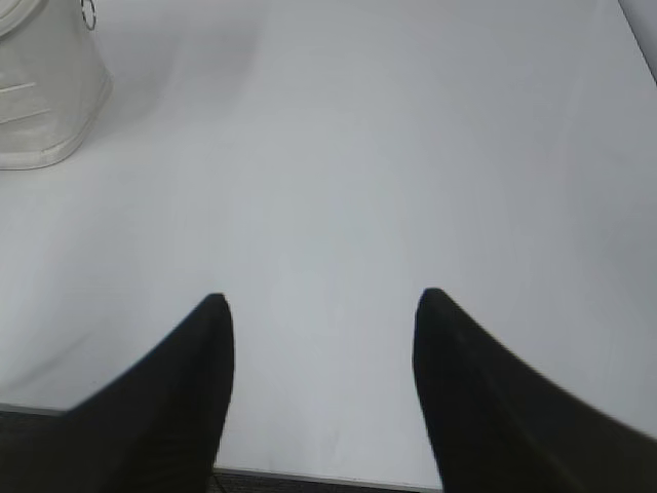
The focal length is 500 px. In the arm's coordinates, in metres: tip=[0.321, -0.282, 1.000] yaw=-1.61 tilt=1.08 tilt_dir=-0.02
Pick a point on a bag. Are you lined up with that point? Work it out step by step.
Bag: at (47, 91)
Going straight down, the gripper lands: below the image
Offset right in the image ≈ -0.225 m
Offset up in the image ≈ 0.288 m
Image right, in the arm's axes = (cos(yaw), sin(yaw)) = (cos(-1.61), sin(-1.61)) = (-0.039, -0.999)
Image up, in the arm's axes = (-sin(yaw), cos(yaw)) = (0.999, -0.039)
Move = offset right × image right + offset up × image up = -0.225 × (-0.039, -0.999) + 0.288 × (0.999, -0.039) = (0.296, 0.214) m
Goal = tip + move = (0.321, -0.282) + (0.296, 0.214) = (0.617, -0.068) m
Distance to move = √(0.296² + 0.214²) = 0.365 m
Lined up (within 0.02 m)? 0.365 ≥ 0.02, so no
